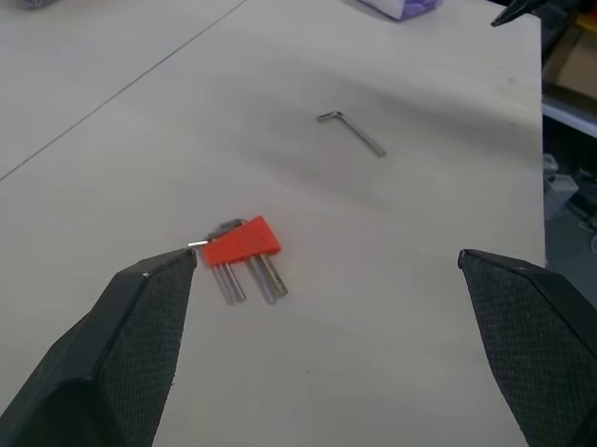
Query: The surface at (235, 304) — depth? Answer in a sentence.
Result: The surface at (235, 304) lies at roughly 230 mm from the camera.
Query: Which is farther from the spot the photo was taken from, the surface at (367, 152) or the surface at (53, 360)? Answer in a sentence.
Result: For the surface at (367, 152) versus the surface at (53, 360), the deeper object is the surface at (367, 152).
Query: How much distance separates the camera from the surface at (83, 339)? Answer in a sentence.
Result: In this image, the depth of the surface at (83, 339) is roughly 60 mm.
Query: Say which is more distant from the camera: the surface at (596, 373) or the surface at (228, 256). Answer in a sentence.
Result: Between the surface at (596, 373) and the surface at (228, 256), the more distant from the lens is the surface at (228, 256).
